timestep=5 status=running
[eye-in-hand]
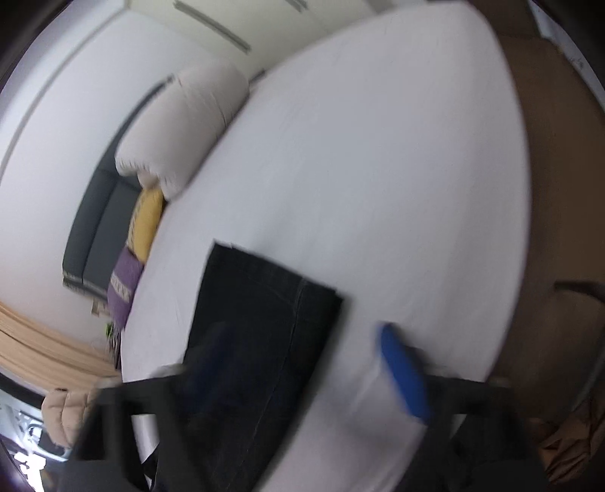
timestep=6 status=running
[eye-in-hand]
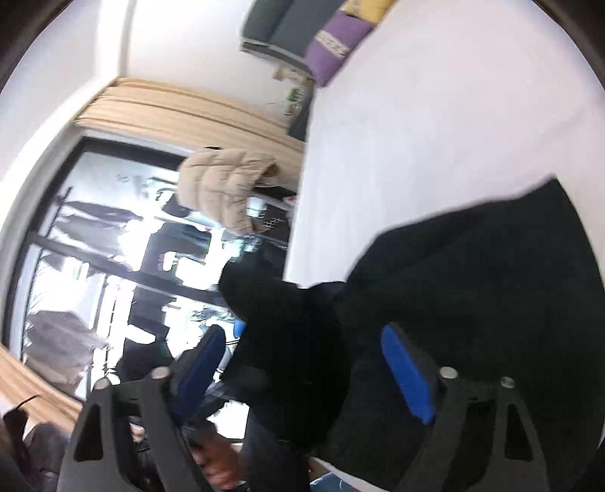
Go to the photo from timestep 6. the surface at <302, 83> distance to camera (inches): 66
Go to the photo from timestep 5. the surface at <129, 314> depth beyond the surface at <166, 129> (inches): 15
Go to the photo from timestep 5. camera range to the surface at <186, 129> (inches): 29
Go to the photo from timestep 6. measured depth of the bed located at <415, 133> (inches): 11
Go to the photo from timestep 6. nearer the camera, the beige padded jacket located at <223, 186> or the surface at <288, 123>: beige padded jacket located at <223, 186>
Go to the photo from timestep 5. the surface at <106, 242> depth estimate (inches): 60
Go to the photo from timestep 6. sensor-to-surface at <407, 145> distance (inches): 12
